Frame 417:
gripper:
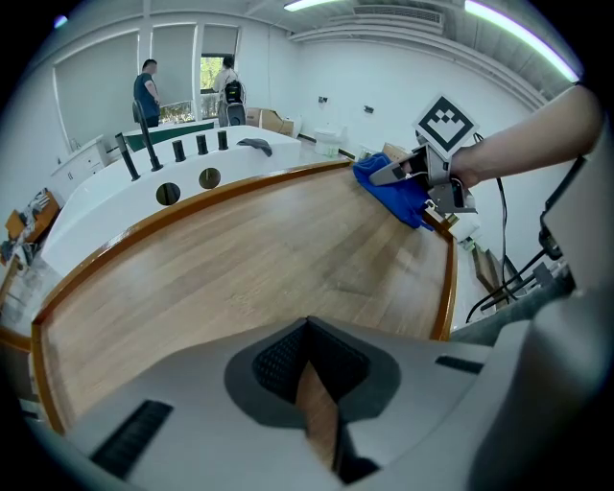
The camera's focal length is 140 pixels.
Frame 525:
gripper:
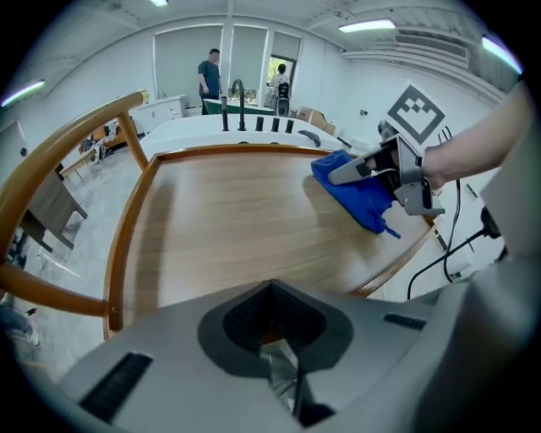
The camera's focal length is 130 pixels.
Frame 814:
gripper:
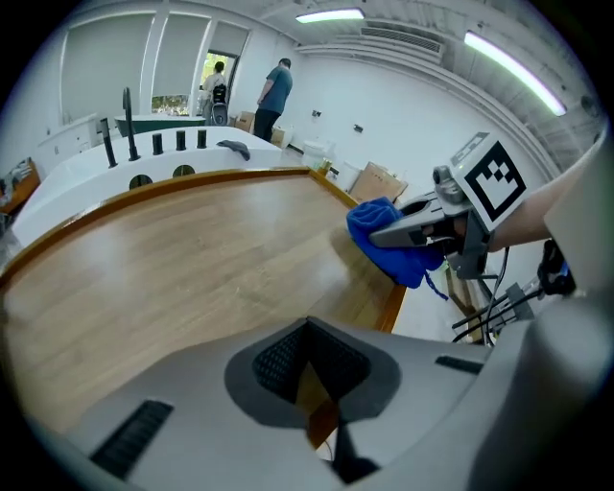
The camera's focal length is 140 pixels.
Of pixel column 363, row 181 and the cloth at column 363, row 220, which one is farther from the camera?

Pixel column 363, row 181.

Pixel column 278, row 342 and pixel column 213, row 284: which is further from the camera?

Pixel column 213, row 284.

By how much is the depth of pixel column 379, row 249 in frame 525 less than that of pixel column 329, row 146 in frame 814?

255.6 centimeters.

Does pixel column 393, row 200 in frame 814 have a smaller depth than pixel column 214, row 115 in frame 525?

No.

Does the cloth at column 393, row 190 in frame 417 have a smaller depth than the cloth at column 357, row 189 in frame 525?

No.

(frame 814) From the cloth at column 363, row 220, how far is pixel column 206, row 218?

19.7 centimeters.

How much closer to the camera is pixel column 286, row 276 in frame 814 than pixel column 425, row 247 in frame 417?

5.7 centimeters.

